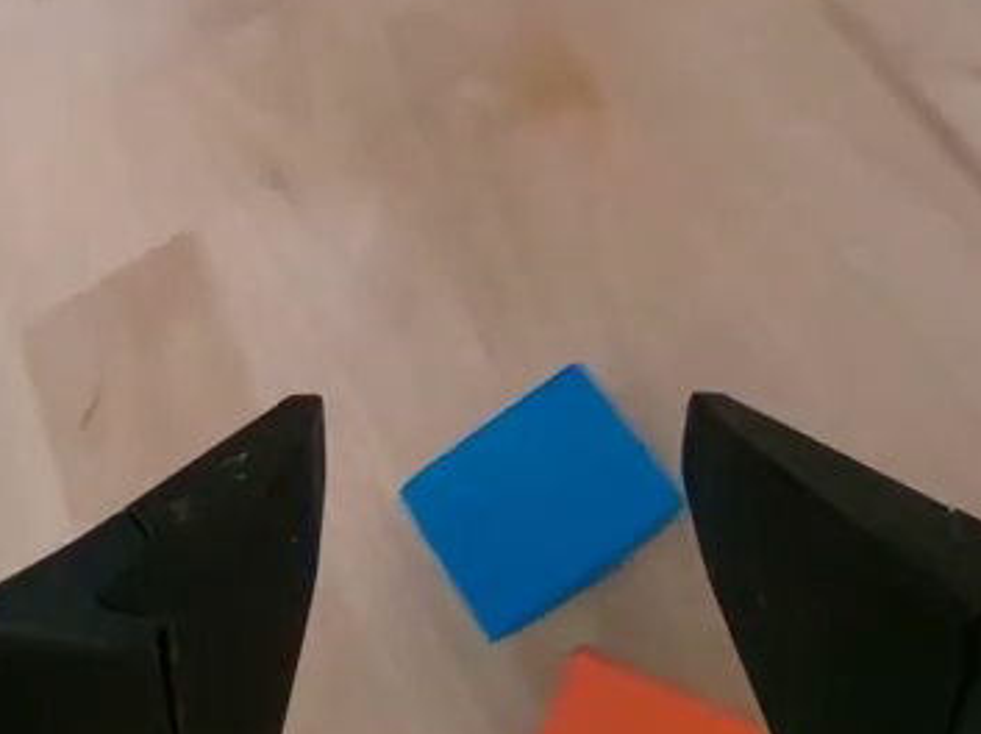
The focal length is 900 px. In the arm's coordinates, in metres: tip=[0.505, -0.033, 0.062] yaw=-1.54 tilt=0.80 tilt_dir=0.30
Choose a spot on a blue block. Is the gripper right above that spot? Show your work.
Blue block: at (543, 499)
Going straight down, the gripper lands at: (545, 506)
Offset right in the image ≈ 0.000 m
Offset up in the image ≈ 0.001 m
Image right, in the arm's axes = (cos(yaw), sin(yaw)) = (cos(-1.54), sin(-1.54)) = (0.031, -1.000)
Image up, in the arm's axes = (-sin(yaw), cos(yaw)) = (1.000, 0.031)
Move = offset right × image right + offset up × image up = 0.000 × (0.031, -1.000) + 0.001 × (1.000, 0.031) = (0.001, 0.000) m
New position = tip + move = (0.505, -0.033) + (0.001, 0.000) = (0.506, -0.033) m
Distance to move = √(0.001² + 0.000²) = 0.001 m
Lined up (within 0.02 m)? 0.001 < 0.02, so yes
